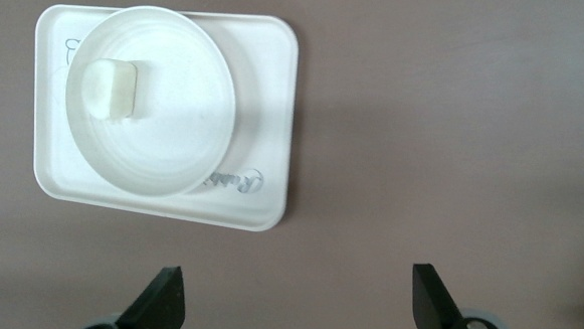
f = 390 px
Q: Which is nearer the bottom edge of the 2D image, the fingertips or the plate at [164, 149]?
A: the fingertips
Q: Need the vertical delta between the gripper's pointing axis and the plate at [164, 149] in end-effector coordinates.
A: up by 0.9 cm
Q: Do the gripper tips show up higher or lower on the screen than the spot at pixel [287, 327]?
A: higher
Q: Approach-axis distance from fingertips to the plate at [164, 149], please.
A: 26.1 cm
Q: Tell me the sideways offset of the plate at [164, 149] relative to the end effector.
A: left by 16.0 cm
